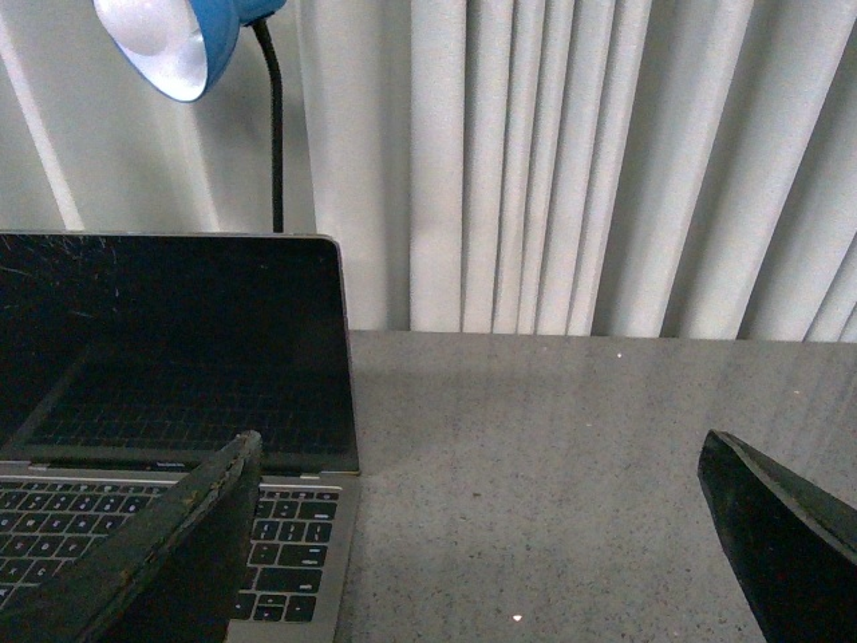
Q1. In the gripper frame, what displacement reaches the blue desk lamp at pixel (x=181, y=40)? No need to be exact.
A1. It's 17 centimetres left, 6 centimetres up and 33 centimetres forward in the gripper's frame.

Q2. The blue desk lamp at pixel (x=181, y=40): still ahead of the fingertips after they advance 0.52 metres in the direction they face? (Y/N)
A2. N.

